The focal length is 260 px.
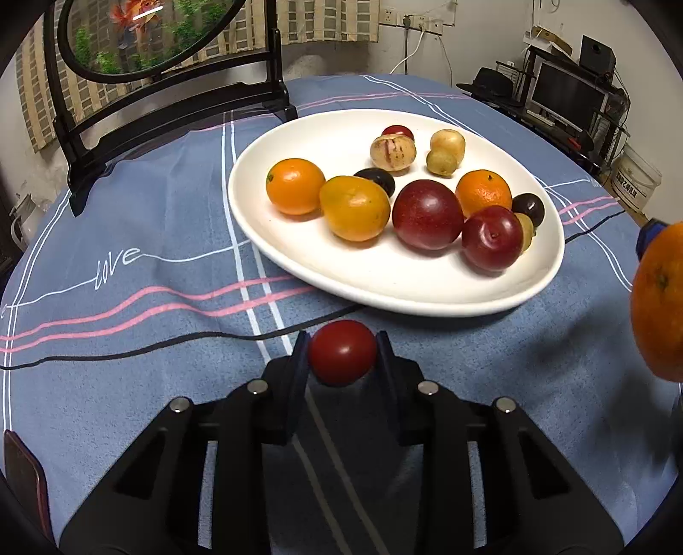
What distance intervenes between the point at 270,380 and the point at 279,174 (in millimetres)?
115

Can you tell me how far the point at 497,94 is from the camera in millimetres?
820

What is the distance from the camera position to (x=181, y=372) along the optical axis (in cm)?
10.7

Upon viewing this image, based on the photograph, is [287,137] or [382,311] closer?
[382,311]

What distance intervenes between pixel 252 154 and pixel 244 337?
0.14 m

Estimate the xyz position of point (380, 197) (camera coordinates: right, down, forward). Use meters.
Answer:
(0.021, -0.041, 0.140)

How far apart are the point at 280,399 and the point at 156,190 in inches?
9.65

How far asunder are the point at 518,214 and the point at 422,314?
0.384ft

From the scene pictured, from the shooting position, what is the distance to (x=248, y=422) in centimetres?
6.0

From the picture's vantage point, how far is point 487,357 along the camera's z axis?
12.0 cm

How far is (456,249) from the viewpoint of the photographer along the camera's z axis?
157mm

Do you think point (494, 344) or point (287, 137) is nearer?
point (494, 344)

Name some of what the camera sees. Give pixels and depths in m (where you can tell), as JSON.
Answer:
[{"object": "white plate", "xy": [384, 290]}, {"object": "small red tomato", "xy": [342, 353], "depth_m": 0.101}, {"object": "black cable", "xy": [170, 343]}, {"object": "dark phone", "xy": [23, 477]}]

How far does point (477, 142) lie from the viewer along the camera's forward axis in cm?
22.7

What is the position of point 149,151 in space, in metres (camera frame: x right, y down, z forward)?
(-0.288, -0.179, 0.284)

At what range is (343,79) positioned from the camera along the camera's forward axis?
44.3 cm

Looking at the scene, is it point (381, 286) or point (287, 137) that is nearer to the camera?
point (381, 286)

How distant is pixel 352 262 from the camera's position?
0.15 meters
